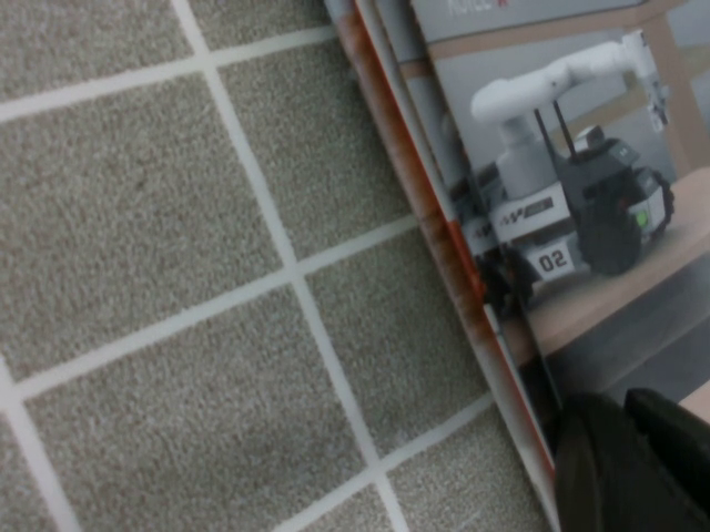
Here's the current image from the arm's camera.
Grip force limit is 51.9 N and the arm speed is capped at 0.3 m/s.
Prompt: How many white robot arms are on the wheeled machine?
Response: There is one white robot arm on it.

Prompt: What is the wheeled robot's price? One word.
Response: Unknown

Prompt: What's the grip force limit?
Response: 51.9 N

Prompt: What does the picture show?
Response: A gray tiled surface with pale lines beside a clear barrier, behind which is a wheeled robot with a white arm, with part of a dark gripper at the bottom edge.

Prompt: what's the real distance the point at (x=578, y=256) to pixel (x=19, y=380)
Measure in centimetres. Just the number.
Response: 10.0

